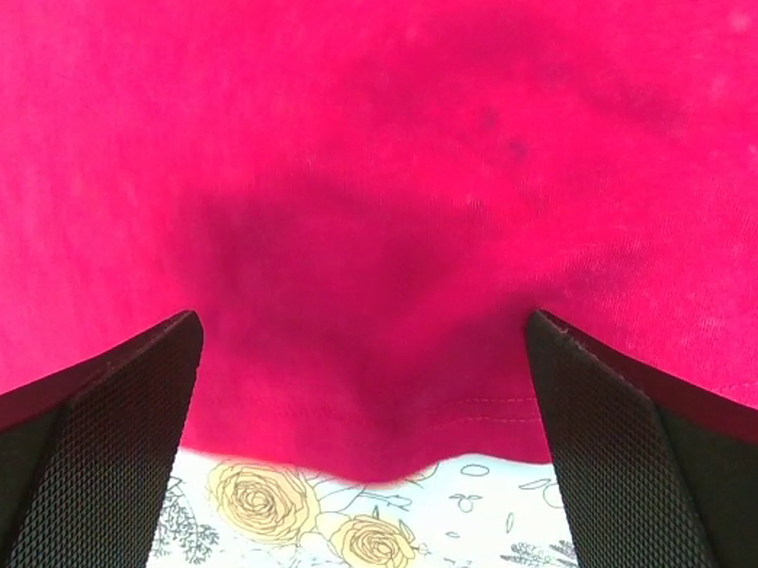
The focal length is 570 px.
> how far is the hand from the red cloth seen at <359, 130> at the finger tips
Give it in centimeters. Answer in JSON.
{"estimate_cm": 5.0}
